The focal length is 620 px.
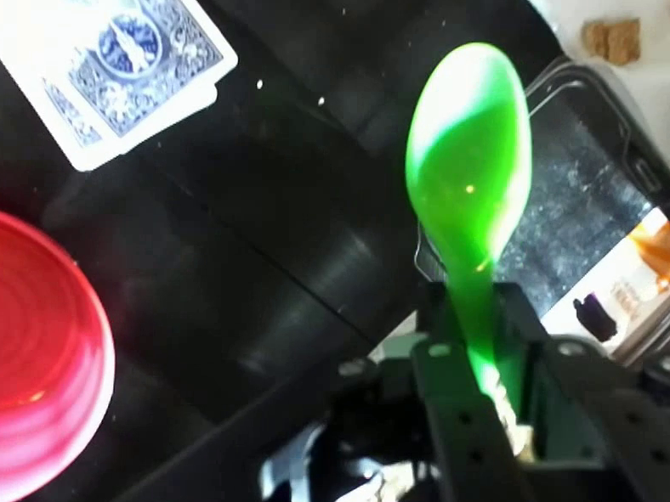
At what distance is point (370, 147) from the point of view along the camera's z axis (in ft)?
0.950

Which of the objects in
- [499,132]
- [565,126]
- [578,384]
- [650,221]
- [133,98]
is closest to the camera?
[578,384]

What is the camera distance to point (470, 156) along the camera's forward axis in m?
0.165

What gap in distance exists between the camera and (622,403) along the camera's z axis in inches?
3.91

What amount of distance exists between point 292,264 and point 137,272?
0.069m

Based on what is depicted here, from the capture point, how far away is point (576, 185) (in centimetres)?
31.8

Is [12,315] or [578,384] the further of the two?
[12,315]

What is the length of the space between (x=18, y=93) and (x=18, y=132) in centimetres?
1.6

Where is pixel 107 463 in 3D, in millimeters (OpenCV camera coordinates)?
(-108, 101, 301)

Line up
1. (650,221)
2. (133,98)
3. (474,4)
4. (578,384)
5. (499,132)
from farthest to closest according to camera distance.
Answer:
(650,221) > (474,4) > (133,98) > (499,132) > (578,384)

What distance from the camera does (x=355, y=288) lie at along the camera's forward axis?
12.13 inches

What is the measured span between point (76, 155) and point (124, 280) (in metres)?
0.057

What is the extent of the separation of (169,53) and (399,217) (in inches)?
4.96

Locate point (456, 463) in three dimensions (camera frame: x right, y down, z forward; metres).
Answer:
(0.017, 0.030, 0.086)

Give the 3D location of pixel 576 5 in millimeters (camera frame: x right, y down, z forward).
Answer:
(115, -117, 292)

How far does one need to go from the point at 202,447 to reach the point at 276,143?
197 millimetres

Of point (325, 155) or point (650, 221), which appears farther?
point (650, 221)

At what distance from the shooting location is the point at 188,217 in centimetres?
27.9

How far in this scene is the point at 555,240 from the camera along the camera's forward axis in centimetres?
32.4

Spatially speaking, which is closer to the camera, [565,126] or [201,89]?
[201,89]

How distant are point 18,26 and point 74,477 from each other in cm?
20.0

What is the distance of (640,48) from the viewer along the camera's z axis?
1.002 feet

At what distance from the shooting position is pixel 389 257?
308 millimetres
